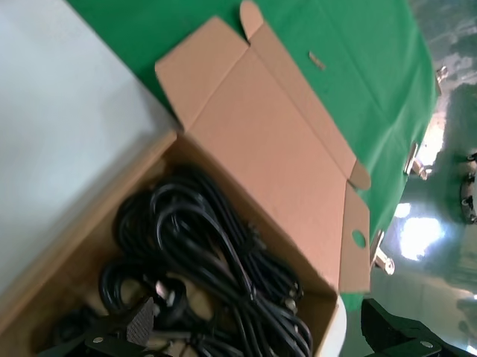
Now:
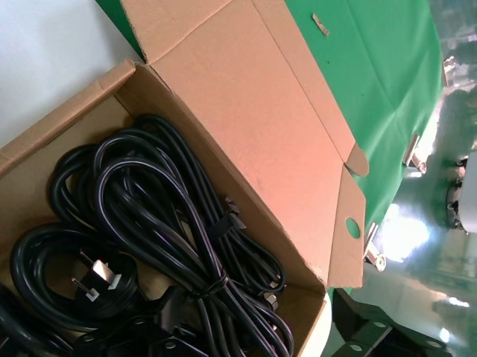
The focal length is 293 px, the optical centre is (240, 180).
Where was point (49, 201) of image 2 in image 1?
[115, 238]
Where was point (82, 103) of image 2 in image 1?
[142, 167]
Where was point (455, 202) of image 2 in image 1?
[470, 197]
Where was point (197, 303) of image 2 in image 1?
[232, 311]
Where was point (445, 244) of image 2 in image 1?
[463, 240]
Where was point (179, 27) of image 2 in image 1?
[203, 93]
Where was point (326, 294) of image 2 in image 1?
[339, 299]
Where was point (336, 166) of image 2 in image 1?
[340, 184]
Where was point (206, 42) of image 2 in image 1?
[224, 100]
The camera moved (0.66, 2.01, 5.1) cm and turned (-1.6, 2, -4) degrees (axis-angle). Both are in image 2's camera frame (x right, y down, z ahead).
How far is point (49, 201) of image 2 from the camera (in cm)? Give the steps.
Same point in image 1: (115, 238)
Lens distortion: small
With the camera's turn undone = (115, 238) rotated by (1.6, -2, 4) degrees = (100, 221)
Shift in x = 100 - 49 = 51 px
Pixels from centre = 100 - 240 = -140 px
Depth = (focal length * move right - pixels from centre * move ahead) / shift = (293 * 0.66 - (-140) * 5.1) / 51 = (193.38 - (-714)) / 51 = 907.38 / 51 = 17.8 cm
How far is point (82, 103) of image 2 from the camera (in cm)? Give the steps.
Same point in image 1: (142, 167)
Lens distortion: small
With the camera's turn undone = (142, 167) rotated by (1.6, -2, 4) degrees = (132, 151)
Shift in x = 132 - 82 = 50 px
Pixels from centre = 132 - 240 = -108 px
Depth = (focal length * move right - pixels from centre * move ahead) / shift = (293 * 0.66 - (-108) * 5.1) / 50 = (193.38 - (-550.8)) / 50 = 744.18 / 50 = 14.9 cm
